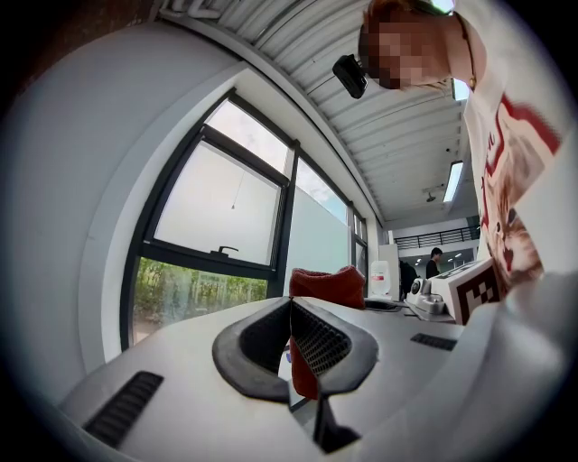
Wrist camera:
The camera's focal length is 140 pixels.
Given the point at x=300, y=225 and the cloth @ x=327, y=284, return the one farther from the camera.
the point at x=300, y=225

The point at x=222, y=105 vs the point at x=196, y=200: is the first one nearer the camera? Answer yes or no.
no

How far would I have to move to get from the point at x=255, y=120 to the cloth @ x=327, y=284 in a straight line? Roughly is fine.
68 inches

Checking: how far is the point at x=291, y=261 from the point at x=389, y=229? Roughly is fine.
150 inches

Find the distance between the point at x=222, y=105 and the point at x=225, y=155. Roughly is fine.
23 inches

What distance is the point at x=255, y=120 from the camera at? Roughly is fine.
50 inches

